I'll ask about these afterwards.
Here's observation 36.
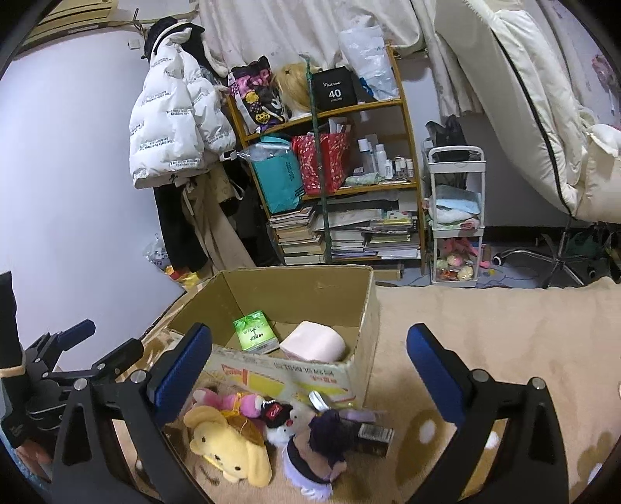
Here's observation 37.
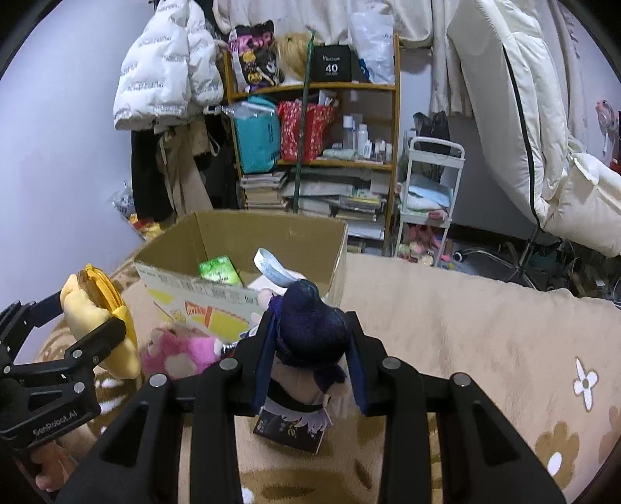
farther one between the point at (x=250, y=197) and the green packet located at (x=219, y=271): the point at (x=250, y=197)
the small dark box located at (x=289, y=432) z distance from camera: 18.1 cm
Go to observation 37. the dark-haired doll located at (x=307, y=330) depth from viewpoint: 10.1 cm
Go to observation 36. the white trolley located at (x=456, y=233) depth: 71.0 cm
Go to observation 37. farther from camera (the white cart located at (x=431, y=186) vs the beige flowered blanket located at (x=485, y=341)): the white cart
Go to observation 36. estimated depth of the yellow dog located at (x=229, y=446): 17.5 cm
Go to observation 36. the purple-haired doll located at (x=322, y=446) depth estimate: 15.5 cm
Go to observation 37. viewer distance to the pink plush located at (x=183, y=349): 22.6 cm
